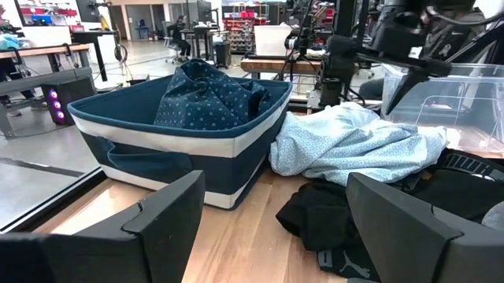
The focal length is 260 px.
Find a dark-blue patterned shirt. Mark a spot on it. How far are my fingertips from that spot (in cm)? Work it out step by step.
Where the fingertips would meet: at (277, 188), depth ≈ 11.0 cm
Dark-blue patterned shirt: at (209, 99), depth ≈ 38.1 cm
Ahead = object depth − fingertip depth = 38.1 − 11.0 = 27.1 cm
Right of the fingertips ≈ -7.6 cm
Down from the fingertips ≈ -8.6 cm
Straight-line distance = √(ahead² + right² + down²) = √(27.1² + (-7.6)² + (-8.6)²) = 29.4 cm
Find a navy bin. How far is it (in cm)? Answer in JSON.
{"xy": [157, 149], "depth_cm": 31.1}
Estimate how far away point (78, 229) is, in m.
0.32
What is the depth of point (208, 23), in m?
4.11
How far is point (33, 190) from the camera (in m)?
1.83
